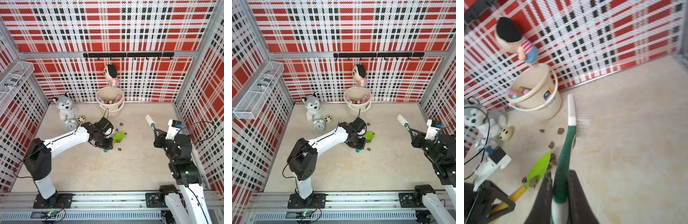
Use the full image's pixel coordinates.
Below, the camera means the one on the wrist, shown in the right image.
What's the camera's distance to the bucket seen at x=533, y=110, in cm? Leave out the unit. 47.6
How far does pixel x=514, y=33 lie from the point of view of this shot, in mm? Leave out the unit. 421
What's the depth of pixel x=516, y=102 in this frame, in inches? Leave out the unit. 17.9
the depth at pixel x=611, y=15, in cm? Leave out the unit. 48.8
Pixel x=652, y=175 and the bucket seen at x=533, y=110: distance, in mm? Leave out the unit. 404
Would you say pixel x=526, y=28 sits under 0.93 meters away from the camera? Yes.
